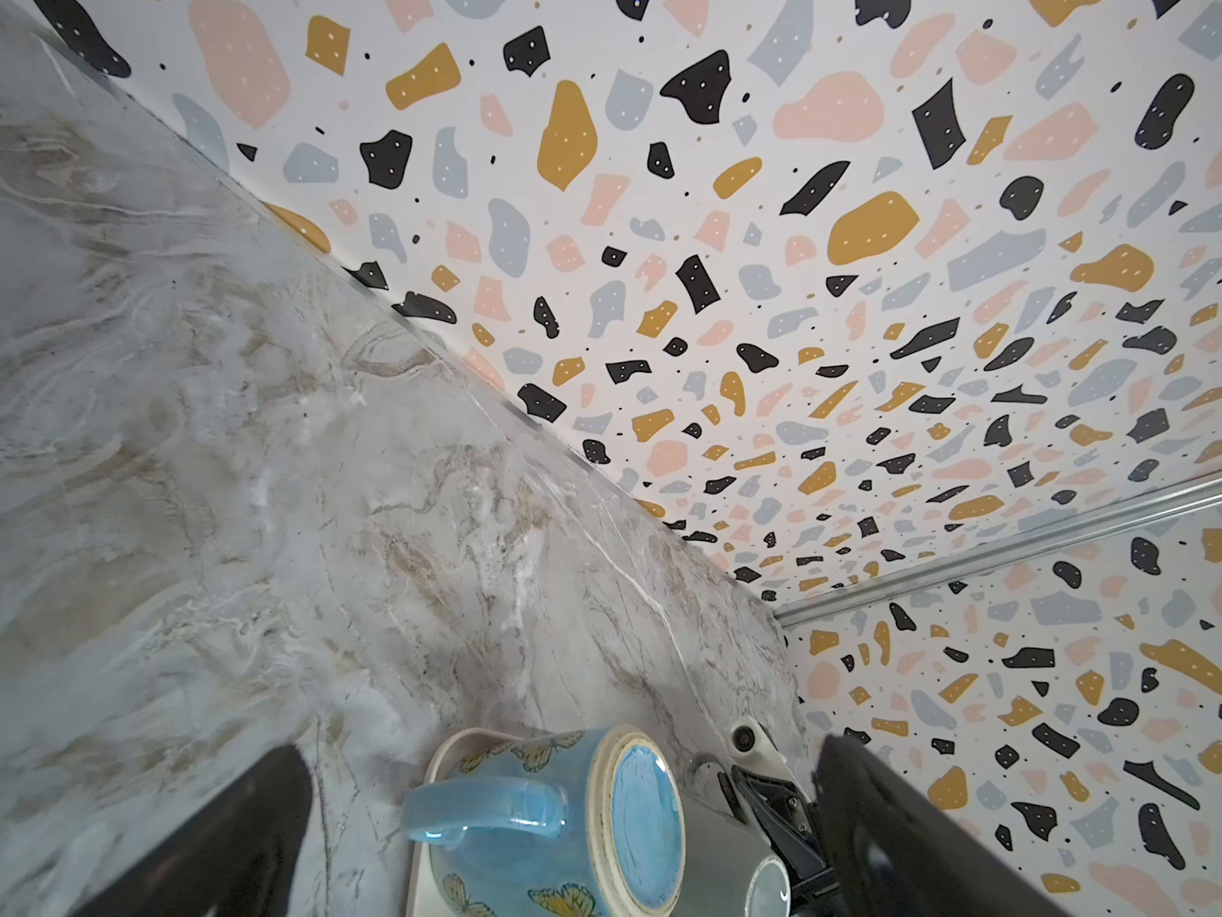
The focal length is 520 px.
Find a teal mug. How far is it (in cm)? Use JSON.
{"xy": [552, 823], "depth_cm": 23.3}
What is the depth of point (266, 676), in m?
0.26
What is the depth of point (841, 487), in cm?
68.7
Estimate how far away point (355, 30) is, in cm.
31.2
